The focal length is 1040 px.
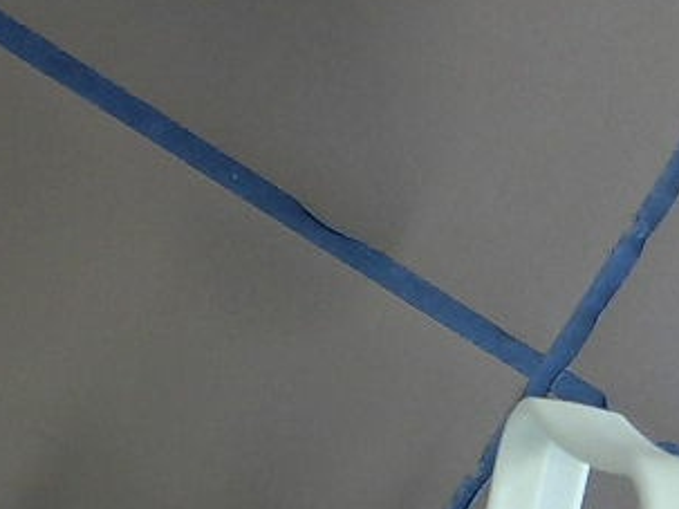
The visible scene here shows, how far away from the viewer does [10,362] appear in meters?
0.35

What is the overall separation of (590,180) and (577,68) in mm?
39

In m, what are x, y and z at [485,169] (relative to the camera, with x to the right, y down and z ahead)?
(0.051, -0.029, 0.378)

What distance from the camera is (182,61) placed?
1.184 ft

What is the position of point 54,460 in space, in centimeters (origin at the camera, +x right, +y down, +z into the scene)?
(-10.1, 7.3, 35.9)

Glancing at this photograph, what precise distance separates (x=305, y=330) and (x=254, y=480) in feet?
0.19

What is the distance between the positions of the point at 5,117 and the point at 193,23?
7.1 cm

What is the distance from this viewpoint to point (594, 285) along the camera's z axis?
385 mm

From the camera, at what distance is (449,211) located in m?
0.38

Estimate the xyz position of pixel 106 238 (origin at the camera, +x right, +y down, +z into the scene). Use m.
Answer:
(-0.081, -0.006, 0.359)

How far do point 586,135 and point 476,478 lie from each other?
0.13 meters

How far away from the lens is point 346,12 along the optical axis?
36.8 cm

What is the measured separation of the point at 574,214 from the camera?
383 millimetres

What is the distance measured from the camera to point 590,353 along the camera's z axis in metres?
0.39

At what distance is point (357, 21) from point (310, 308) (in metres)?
0.10

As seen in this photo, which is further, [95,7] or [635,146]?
[635,146]

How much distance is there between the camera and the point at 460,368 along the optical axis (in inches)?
14.94

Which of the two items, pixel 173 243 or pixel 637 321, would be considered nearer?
pixel 173 243

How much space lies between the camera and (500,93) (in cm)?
37.7

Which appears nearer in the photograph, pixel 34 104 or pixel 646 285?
pixel 34 104

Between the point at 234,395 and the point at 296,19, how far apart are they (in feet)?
0.43
